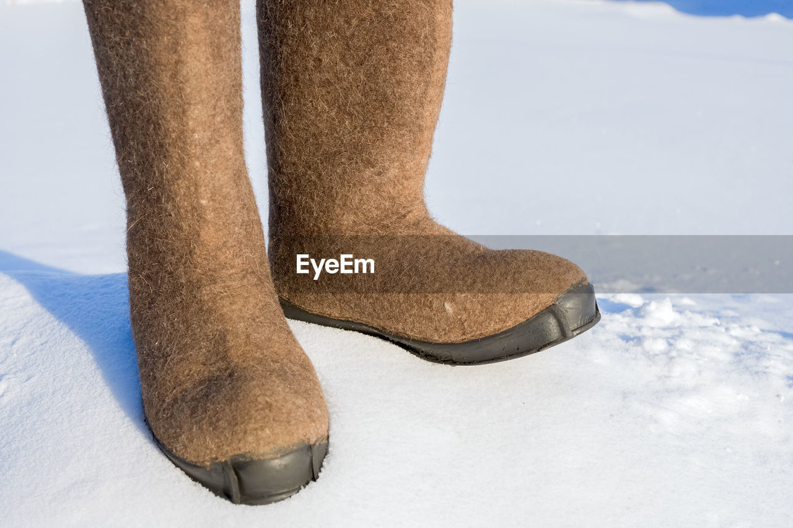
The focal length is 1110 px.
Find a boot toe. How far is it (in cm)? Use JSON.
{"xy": [257, 473], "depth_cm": 74.2}
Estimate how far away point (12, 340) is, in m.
0.952
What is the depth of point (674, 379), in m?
0.938
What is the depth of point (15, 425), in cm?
82.2
